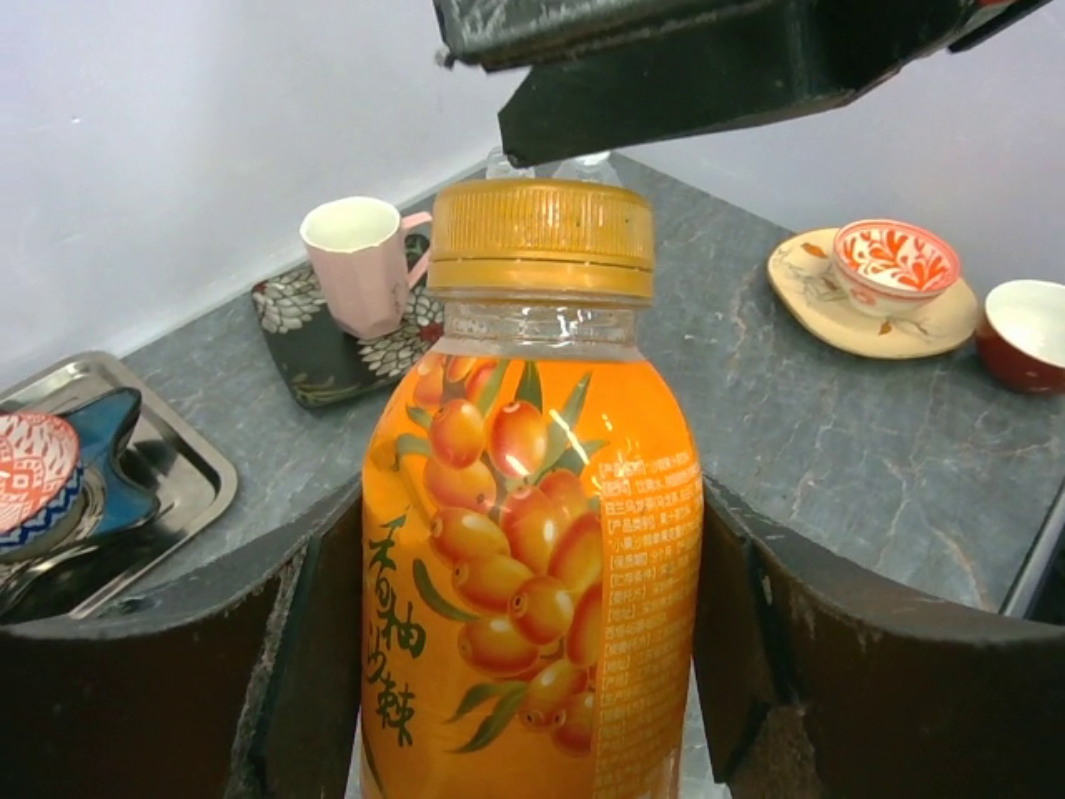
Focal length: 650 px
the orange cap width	17 mm
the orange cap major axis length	37 mm
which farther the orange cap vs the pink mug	The pink mug
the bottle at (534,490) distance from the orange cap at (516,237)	38 mm
